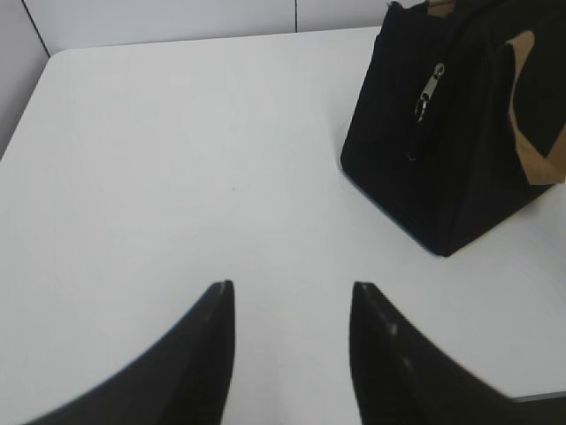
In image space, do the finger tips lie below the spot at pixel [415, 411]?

no

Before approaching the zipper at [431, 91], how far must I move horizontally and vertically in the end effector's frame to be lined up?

right by 11.6 cm and up by 2.6 cm

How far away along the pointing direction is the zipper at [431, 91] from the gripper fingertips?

about 26.3 cm

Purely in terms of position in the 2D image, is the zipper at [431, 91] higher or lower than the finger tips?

higher

